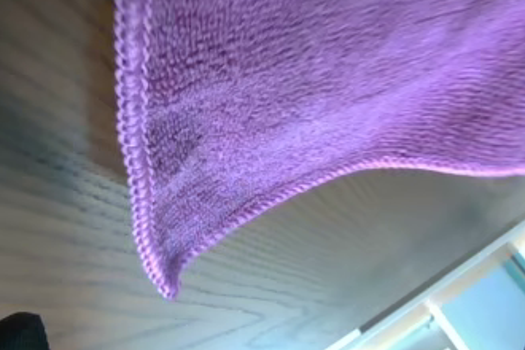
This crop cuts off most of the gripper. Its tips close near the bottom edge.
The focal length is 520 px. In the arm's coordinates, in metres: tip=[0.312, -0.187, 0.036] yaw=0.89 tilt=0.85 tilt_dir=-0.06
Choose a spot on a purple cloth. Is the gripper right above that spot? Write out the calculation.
Purple cloth: pixel (384, 19)
Spot straight below the gripper: (170, 168)
Gap right in the image: about 0.056 m
Gap up in the image: about 0.012 m
Image right, in the arm's axes = (cos(yaw), sin(yaw)) = (cos(0.89), sin(0.89)) = (0.629, 0.777)
Image up, in the arm's axes = (-sin(yaw), cos(yaw)) = (-0.777, 0.629)
Move = gap right * image right + gap up * image up = 0.056 * (0.629, 0.777) + 0.012 * (-0.777, 0.629) = (0.026, 0.051) m
Target = tip + move = (0.312, -0.187) + (0.026, 0.051) = (0.338, -0.136) m
Length of the move = sqrt(0.026^2 + 0.051^2) = 0.057 m
Lined up (within 0.02 m)? 0.057 >= 0.02, so no
